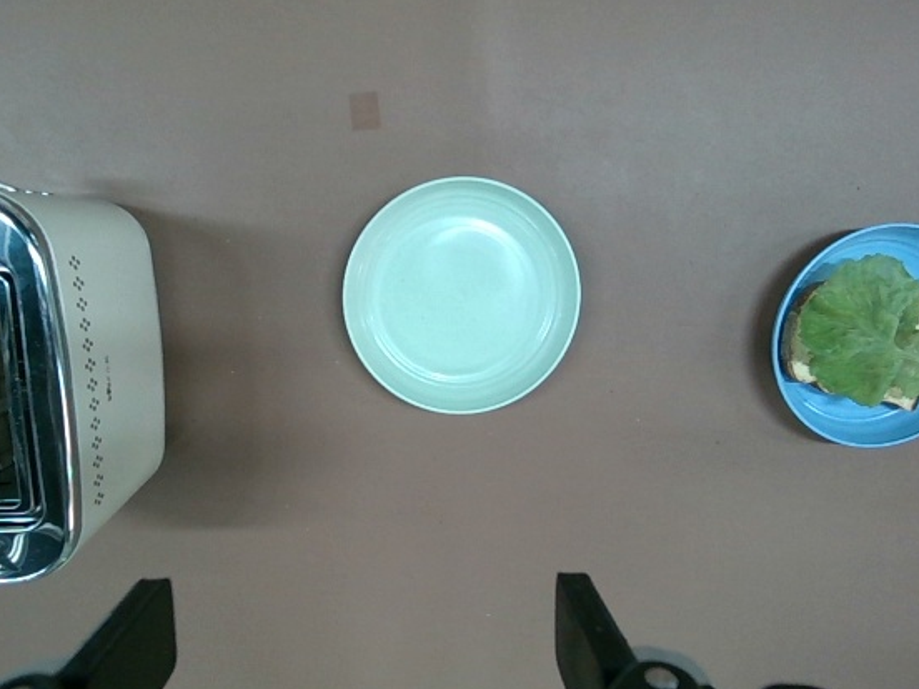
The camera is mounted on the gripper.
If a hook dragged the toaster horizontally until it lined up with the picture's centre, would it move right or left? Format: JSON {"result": "right"}
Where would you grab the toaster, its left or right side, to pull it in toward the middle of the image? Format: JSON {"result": "right"}
